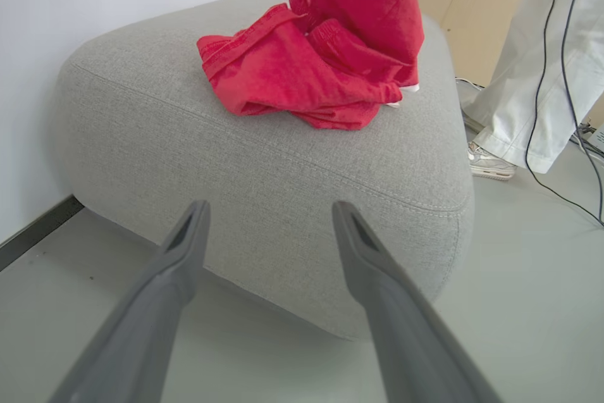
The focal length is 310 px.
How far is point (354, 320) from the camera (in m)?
0.364
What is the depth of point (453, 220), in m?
0.306
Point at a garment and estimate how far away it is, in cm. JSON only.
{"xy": [320, 62], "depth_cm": 27.8}
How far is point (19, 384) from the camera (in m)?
0.376
